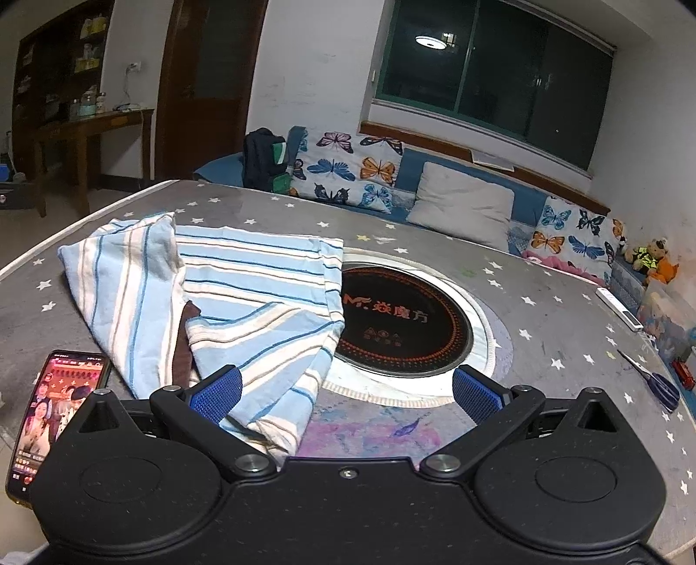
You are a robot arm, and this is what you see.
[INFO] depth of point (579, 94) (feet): 6.5
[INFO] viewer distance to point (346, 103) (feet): 6.2
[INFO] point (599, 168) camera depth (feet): 6.9
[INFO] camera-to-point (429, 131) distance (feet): 7.7
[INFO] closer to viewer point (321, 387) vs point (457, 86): point (321, 387)
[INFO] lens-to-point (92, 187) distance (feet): 7.8
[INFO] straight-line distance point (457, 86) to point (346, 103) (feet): 3.6
